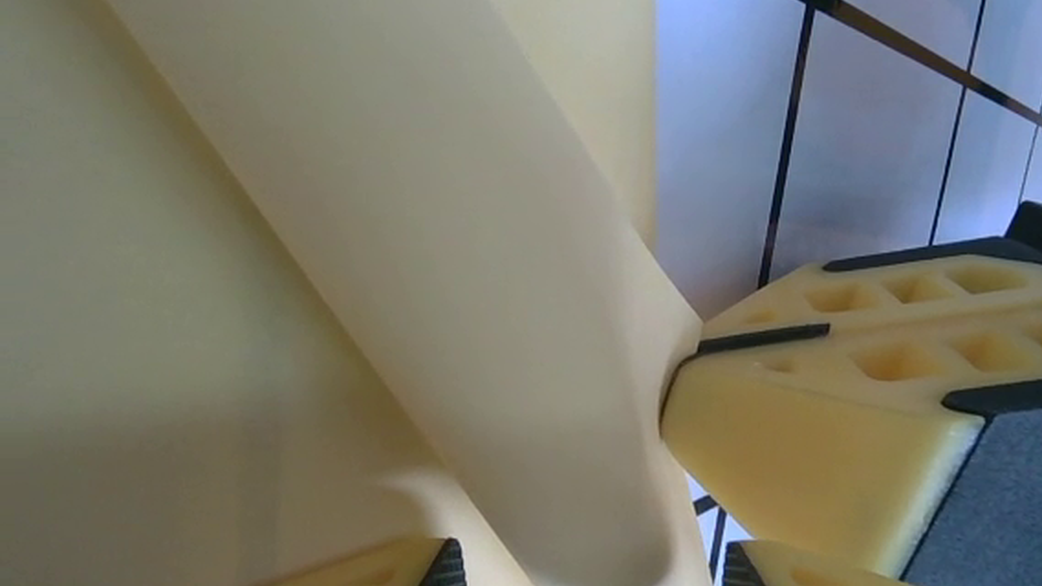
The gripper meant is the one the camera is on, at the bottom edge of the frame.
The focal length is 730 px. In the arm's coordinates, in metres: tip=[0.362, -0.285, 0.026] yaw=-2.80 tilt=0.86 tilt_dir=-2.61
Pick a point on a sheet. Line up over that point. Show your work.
Sheet: pixel (275, 231)
Spot straight below the gripper: (542, 542)
Offset right in the image ≈ -0.028 m
Offset up in the image ≈ 0.047 m
Image right, in the arm's axes = (cos(yaw), sin(yaw)) = (cos(-2.80), sin(-2.80)) = (-0.942, -0.335)
Image up, in the arm's axes = (-sin(yaw), cos(yaw)) = (0.335, -0.942)
Move = offset right × image right + offset up × image up = -0.028 × (-0.942, -0.335) + 0.047 × (0.335, -0.942) = (0.042, -0.035) m
Goal = tip + move = (0.362, -0.285) + (0.042, -0.035) = (0.404, -0.320) m
Distance to move = √(0.042² + (-0.035)²) = 0.055 m
Lined up before moving (within 0.02 m)? 0.055 ≥ 0.02, so no
